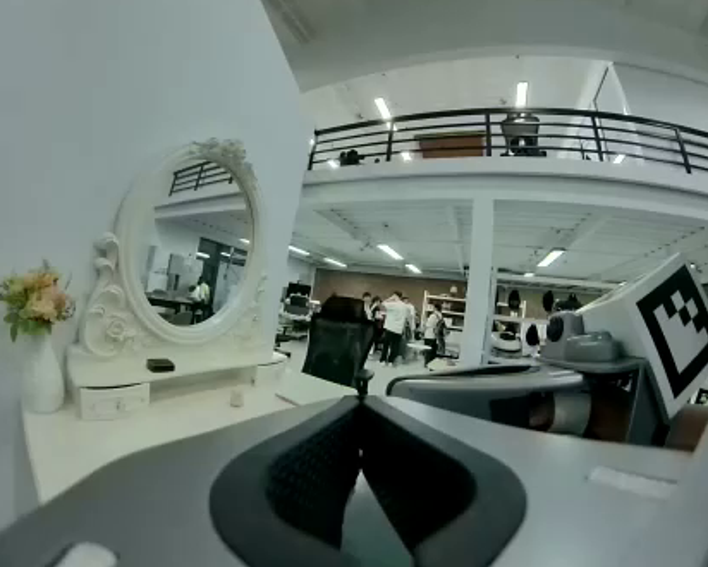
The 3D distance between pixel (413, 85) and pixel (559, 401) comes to 202 inches.
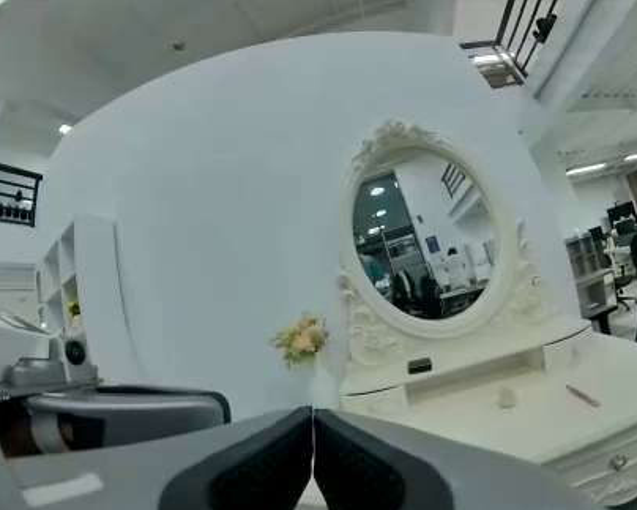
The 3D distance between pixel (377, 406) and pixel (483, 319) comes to 16 inches.
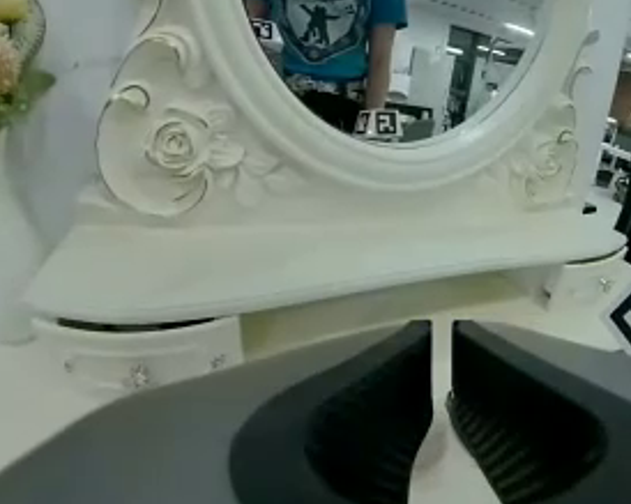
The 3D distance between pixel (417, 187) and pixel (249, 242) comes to 8 inches.
